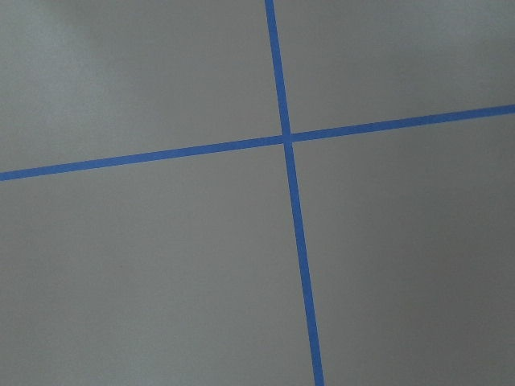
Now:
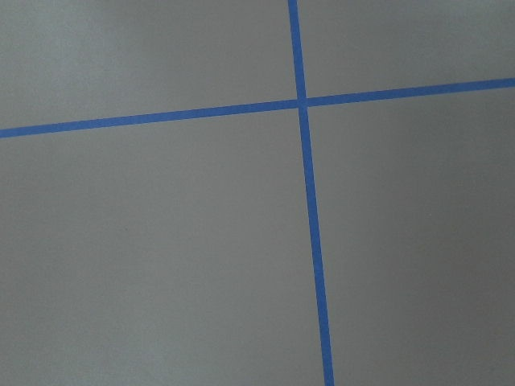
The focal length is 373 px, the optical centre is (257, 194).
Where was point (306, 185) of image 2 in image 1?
[294, 218]
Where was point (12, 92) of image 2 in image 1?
[8, 137]
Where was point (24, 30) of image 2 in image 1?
[19, 77]
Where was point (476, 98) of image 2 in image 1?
[454, 128]
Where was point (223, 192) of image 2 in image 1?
[214, 227]
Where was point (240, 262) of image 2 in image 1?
[232, 295]
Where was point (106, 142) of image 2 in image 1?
[100, 182]
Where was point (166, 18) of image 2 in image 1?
[155, 61]
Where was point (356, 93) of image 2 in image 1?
[339, 128]
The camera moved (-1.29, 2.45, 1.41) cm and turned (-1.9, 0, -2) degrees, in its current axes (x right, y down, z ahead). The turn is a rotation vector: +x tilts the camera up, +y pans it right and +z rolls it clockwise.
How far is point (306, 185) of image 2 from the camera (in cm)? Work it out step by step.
Same point in image 1: (294, 218)
Lens distortion: small
Corrected for the turn = (294, 218) rotated by (1.9, 0, 2) degrees = (293, 207)
Parallax in y = 207 - 185 = 22 px
Pixels from centre = 207 - 194 = 13 px
Depth = (focal length × move down - pixels from centre × move ahead) / parallax = (373 × 2.45 - 13 × 1.41) / 22 = (913.85 - 18.33) / 22 = 895.52 / 22 = 40.7 cm
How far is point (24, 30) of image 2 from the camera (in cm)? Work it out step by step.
Same point in image 1: (19, 77)
Lens distortion: small
Corrected for the turn = (19, 77) rotated by (1.9, 0, 2) degrees = (21, 55)
Parallax in y = 55 - 30 = 25 px
Pixels from centre = 55 - 194 = -139 px
Depth = (focal length × move down - pixels from centre × move ahead) / parallax = (373 × 2.45 - (-139) × 1.41) / 25 = (913.85 - (-195.99)) / 25 = 1109.84 / 25 = 44.4 cm
